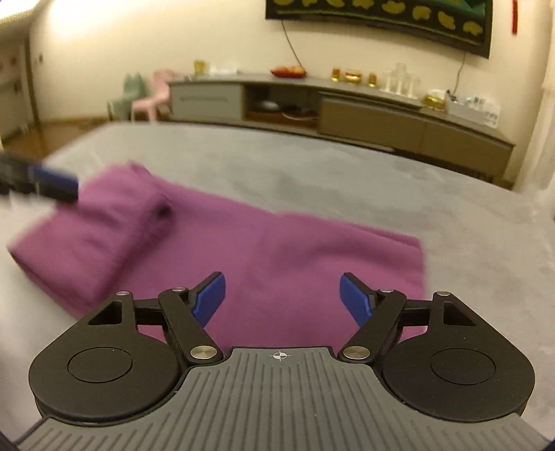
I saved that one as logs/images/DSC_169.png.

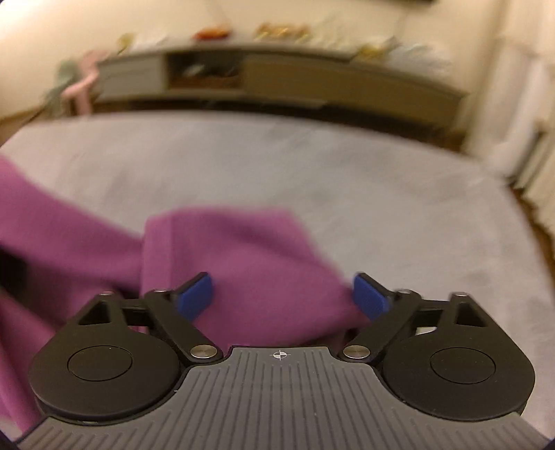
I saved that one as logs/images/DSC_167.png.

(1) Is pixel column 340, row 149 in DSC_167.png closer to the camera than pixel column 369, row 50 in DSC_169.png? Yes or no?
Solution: yes
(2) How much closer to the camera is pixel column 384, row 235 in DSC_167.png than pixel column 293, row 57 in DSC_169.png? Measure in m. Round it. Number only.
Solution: 1.2
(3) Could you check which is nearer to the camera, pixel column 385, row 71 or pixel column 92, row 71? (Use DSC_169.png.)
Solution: pixel column 385, row 71
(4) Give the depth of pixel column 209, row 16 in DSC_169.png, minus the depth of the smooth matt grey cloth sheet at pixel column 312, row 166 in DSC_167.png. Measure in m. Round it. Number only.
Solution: 1.1
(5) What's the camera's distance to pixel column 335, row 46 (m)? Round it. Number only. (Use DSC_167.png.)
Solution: 1.1
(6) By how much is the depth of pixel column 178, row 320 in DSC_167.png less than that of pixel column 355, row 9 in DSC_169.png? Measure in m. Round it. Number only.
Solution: 1.0
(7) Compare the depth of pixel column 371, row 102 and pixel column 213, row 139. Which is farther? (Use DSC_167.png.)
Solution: pixel column 371, row 102
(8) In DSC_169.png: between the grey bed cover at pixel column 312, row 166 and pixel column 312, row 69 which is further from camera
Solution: pixel column 312, row 69
